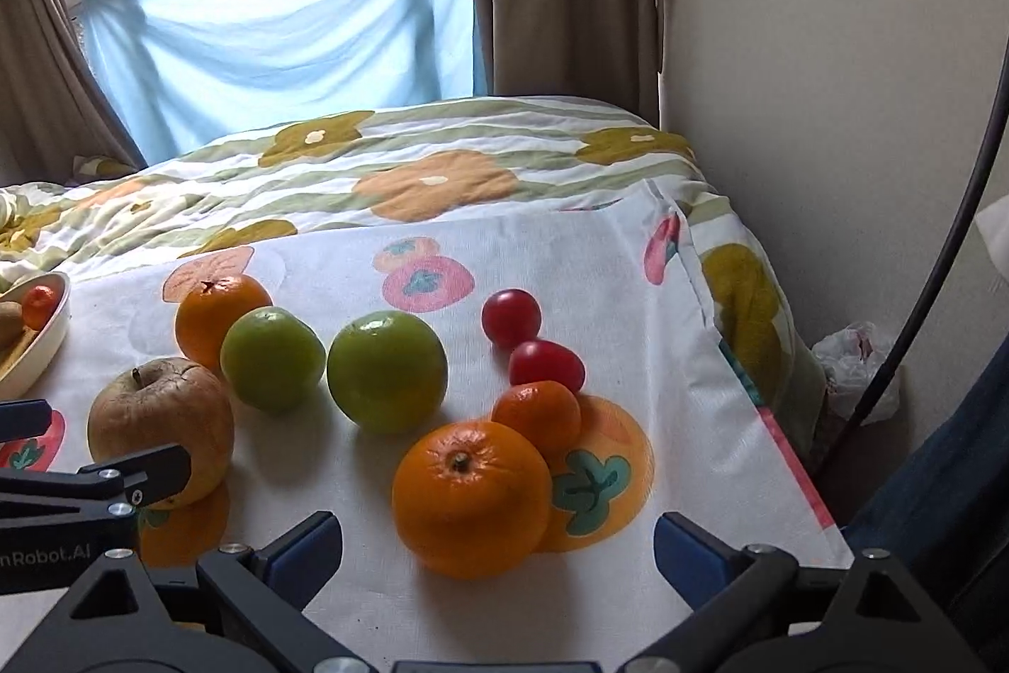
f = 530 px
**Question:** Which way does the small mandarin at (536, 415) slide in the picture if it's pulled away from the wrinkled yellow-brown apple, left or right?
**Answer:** right

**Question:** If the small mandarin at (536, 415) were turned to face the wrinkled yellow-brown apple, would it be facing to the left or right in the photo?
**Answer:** left

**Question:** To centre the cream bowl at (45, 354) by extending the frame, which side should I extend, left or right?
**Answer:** left

